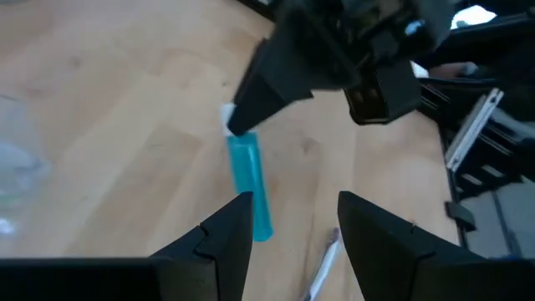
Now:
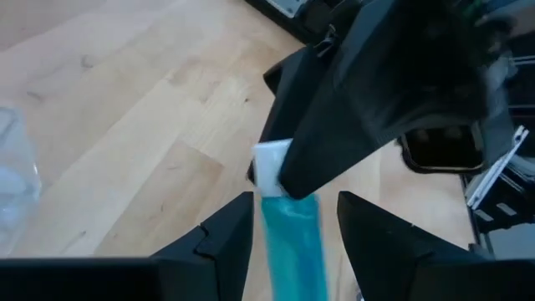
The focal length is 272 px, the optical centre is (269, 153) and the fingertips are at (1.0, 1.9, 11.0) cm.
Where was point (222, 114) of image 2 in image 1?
[201, 97]
